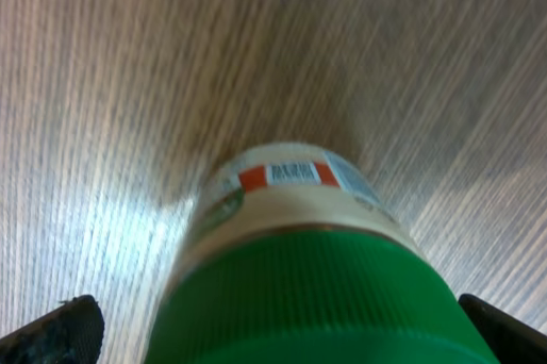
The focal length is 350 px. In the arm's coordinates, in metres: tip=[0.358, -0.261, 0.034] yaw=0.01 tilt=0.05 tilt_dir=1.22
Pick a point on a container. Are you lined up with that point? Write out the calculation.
Container: at (309, 297)
Where the gripper would land: (276, 231)
Error right in the picture ~ 0.004 m
Error up in the picture ~ 0.033 m, after correcting for the viewing angle (in raw pixels, the point is below the landing spot)
Picture right, in the arm's axes = (cos(yaw), sin(yaw)) = (cos(0.01), sin(0.01)) = (1.000, 0.010)
Picture up, in the arm's axes = (-sin(yaw), cos(yaw)) = (-0.010, 1.000)
Move = error right * picture right + error up * picture up = 0.004 * (1.000, 0.010) + 0.033 * (-0.010, 1.000) = (0.004, 0.033) m
New position = tip + move = (0.358, -0.261) + (0.004, 0.033) = (0.362, -0.228) m
Distance to move = sqrt(0.004**2 + 0.033**2) = 0.033 m
Lined up (within 0.02 m)? 0.033 >= 0.02, so no
